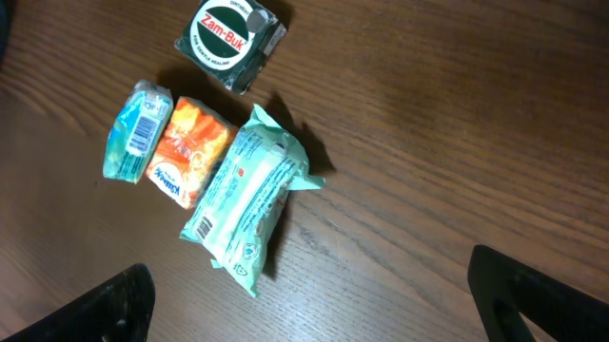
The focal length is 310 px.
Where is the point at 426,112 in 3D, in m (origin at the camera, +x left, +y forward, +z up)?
(-0.084, 0.207, 0.038)

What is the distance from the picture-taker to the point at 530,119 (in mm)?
188

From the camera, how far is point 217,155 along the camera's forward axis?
232 mm

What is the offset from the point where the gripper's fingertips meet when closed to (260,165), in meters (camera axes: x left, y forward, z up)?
(0.028, 0.117, 0.037)

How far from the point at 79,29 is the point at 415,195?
13.94 inches

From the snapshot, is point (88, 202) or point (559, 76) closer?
point (559, 76)

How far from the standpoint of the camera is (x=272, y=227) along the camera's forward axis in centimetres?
23.1

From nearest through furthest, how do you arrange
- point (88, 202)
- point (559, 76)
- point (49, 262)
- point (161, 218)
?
point (559, 76)
point (161, 218)
point (88, 202)
point (49, 262)

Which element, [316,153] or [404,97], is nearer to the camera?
[404,97]

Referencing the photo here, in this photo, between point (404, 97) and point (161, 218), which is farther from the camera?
point (161, 218)

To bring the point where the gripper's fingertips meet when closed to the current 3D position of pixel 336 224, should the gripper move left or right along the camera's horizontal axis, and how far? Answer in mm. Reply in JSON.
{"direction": "right", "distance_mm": 26}

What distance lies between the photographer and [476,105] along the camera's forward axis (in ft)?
0.65

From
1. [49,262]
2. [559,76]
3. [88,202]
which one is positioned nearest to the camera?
[559,76]

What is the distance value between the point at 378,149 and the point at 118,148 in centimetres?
19.4

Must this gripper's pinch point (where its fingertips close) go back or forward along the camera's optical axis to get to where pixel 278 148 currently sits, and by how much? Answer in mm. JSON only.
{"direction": "forward", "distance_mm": 116}

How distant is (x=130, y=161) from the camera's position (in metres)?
0.24

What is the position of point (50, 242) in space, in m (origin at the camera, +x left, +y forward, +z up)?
(0.268, 0.327, -0.078)

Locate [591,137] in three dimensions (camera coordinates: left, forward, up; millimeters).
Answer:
(-170, 179, 19)

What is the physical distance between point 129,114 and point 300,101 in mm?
127

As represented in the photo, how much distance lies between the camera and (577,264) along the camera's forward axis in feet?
0.60

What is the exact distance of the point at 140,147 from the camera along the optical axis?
235 millimetres

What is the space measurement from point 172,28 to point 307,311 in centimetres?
26.5

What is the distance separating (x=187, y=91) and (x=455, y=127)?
21.4 centimetres

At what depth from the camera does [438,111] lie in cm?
20.5

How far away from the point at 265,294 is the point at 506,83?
22.8 centimetres

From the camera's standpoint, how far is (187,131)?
0.24 metres

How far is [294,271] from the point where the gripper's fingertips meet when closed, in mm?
151
